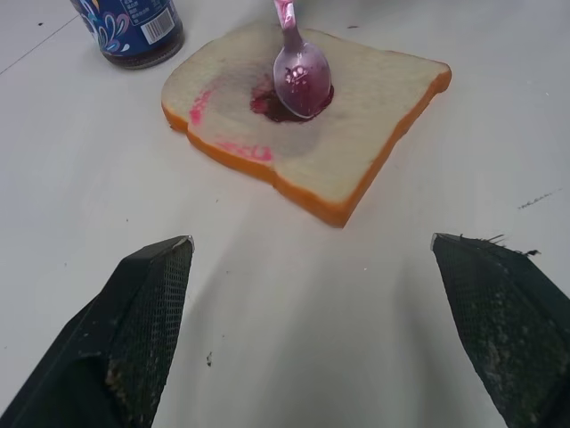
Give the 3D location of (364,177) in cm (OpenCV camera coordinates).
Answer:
(3.4, -1.7, 14.8)

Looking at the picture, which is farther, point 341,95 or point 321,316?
point 341,95

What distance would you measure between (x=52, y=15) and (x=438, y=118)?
322mm

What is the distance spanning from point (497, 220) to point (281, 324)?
9.4 cm

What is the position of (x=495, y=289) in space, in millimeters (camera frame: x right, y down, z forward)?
(45, 15, 74)

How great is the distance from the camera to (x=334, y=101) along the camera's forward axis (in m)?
0.172

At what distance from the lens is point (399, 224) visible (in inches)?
5.65

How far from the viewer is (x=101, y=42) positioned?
0.217 meters

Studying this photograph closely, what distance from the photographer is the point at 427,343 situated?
0.117 metres

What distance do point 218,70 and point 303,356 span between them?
0.507 ft

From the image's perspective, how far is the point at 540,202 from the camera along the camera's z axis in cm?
13.9

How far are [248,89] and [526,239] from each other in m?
0.144

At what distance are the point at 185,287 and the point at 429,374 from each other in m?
0.082

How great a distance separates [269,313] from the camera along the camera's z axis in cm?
13.3

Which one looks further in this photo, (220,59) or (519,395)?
(220,59)

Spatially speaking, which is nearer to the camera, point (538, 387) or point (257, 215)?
point (538, 387)

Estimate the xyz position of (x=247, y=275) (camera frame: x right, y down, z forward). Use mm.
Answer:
(-14, 23, 142)

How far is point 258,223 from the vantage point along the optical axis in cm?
15.4

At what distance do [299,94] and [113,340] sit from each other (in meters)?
0.130

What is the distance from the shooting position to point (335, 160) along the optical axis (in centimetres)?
15.3

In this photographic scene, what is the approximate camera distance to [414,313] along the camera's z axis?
0.123 meters

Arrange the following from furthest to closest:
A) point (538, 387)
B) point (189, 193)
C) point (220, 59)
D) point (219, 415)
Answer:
point (220, 59) → point (189, 193) → point (219, 415) → point (538, 387)

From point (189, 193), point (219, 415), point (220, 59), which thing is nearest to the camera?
point (219, 415)
